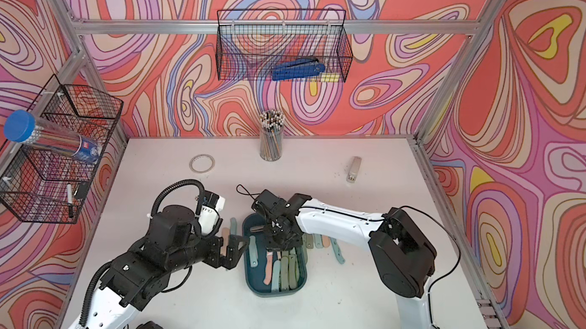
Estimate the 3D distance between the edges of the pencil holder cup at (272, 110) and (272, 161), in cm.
19.7
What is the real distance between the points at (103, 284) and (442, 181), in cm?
113.6
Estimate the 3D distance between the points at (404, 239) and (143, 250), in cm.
46.3
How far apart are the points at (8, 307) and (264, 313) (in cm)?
59.4
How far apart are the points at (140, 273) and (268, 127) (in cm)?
65.7
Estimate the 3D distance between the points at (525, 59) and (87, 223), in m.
1.33
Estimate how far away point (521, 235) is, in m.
0.79
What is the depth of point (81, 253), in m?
0.97
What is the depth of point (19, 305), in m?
0.72
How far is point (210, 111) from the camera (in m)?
1.18
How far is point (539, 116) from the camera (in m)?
0.73
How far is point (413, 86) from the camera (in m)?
1.11
